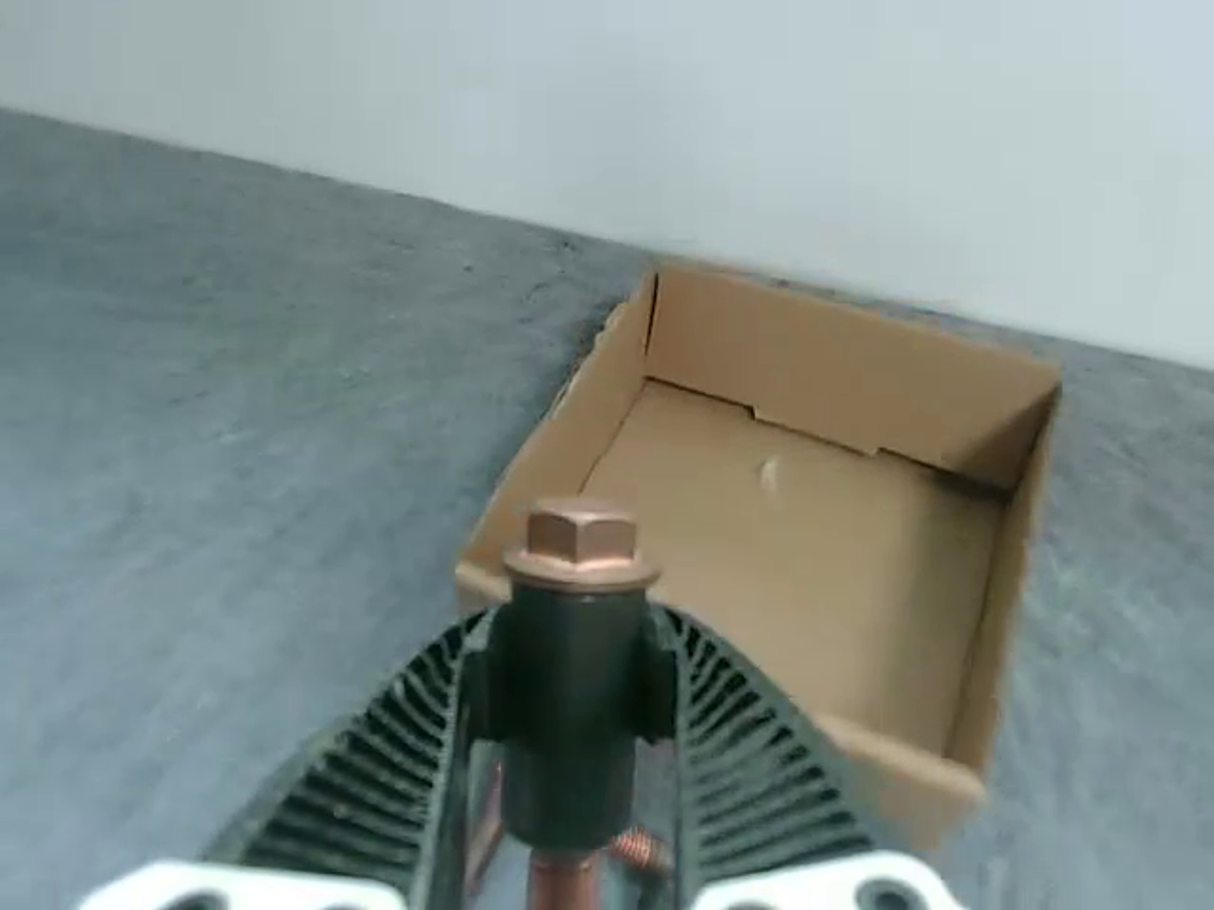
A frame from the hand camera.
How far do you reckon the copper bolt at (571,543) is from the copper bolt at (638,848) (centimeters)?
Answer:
16.6 cm
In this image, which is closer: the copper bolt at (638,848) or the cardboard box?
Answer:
the copper bolt
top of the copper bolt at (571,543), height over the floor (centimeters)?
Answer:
17.6 cm
